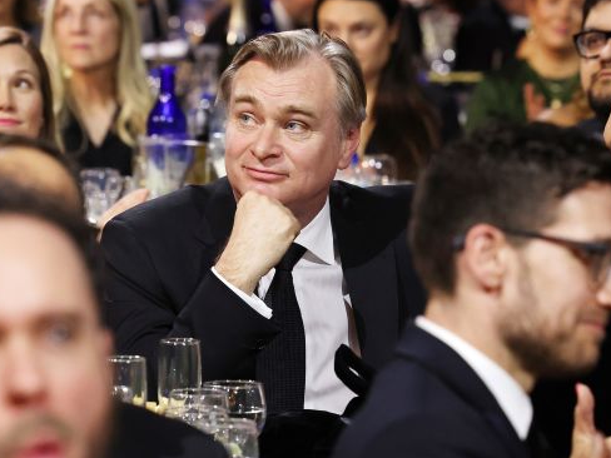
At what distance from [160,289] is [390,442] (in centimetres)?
272

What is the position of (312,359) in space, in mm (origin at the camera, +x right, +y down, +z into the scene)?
(15, 285, 5782)

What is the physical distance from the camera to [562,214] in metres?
3.60

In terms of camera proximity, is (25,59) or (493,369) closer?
(493,369)

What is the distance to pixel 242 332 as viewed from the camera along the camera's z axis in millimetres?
5371

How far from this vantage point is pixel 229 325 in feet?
17.6

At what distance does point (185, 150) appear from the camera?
8.27m

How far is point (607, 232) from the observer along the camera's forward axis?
3.65m

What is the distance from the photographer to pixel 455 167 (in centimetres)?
365

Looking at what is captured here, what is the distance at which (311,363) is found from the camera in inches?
228

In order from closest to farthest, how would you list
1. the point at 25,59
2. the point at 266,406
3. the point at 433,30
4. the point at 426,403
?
the point at 426,403, the point at 266,406, the point at 25,59, the point at 433,30

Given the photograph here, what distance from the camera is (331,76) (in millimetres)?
6163

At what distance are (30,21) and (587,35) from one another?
5155mm

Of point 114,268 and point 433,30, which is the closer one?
point 114,268

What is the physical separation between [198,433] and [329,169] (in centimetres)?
288

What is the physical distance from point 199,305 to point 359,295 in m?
0.59

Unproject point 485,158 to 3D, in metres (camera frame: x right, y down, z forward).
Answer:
(0.25, -0.10, 3.63)

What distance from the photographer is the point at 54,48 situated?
10.5 m

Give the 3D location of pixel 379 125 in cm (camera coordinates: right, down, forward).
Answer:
(28, -39, 997)

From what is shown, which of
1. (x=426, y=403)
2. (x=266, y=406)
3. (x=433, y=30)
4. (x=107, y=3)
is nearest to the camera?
(x=426, y=403)

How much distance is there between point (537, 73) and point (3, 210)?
352 inches

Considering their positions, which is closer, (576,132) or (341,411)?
(576,132)

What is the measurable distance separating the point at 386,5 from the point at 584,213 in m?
6.94
